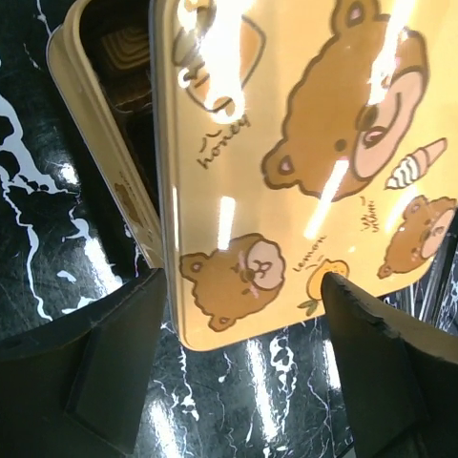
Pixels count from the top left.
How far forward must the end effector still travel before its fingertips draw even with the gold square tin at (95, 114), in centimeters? I'd say 6.3 centimeters.
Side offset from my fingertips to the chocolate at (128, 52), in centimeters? From here, 5.6 centimeters left.
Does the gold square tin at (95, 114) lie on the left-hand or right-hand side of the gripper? My answer: left.
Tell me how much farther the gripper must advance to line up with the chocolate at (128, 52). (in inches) Something like 3.8 inches.
